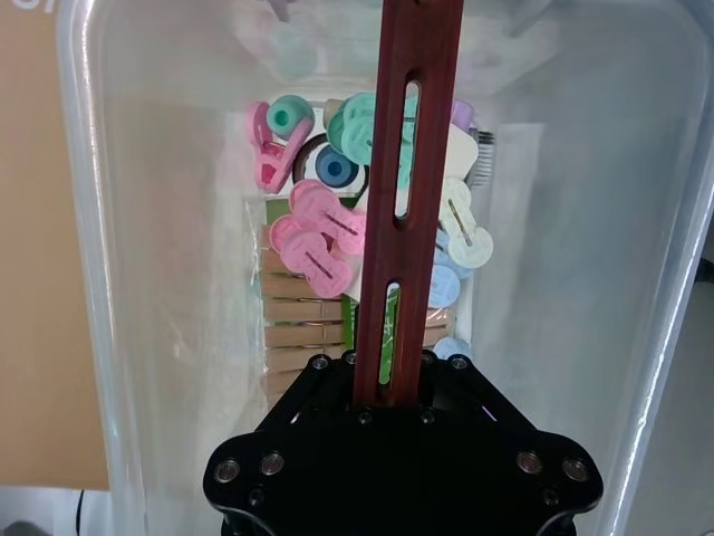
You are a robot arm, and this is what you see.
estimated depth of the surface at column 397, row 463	109 millimeters.
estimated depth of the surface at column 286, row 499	100 millimeters.
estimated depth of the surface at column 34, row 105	408 millimeters.
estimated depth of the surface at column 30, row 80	404 millimeters.
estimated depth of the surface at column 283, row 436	116 millimeters.
